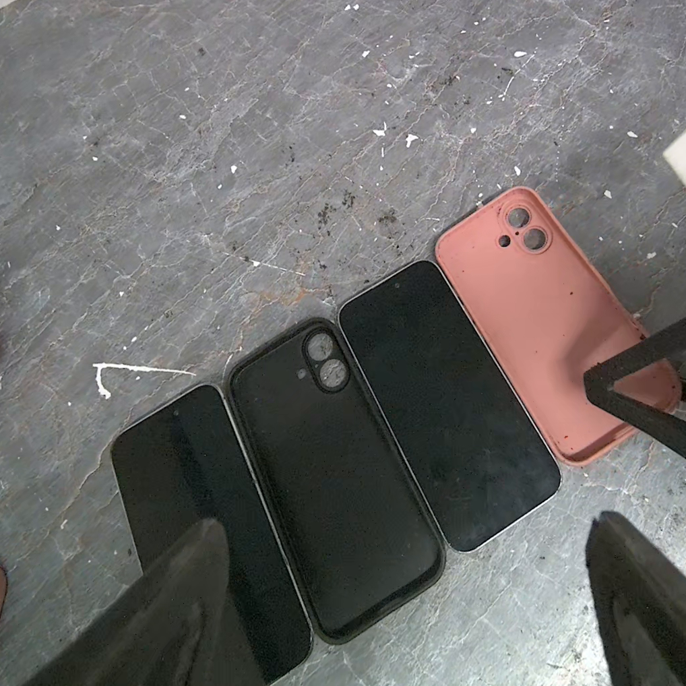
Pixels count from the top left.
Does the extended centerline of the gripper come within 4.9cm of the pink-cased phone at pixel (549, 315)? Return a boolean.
false
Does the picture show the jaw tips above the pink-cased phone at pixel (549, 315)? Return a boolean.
false
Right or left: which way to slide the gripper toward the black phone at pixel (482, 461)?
right
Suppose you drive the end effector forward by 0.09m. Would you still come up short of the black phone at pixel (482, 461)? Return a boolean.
true
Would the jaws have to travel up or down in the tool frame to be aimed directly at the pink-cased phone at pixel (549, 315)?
down
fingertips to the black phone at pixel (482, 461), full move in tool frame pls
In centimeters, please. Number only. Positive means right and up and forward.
4.2, -10.3, 12.3
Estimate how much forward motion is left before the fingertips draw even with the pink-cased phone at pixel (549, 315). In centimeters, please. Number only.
18.0
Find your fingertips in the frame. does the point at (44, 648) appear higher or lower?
lower
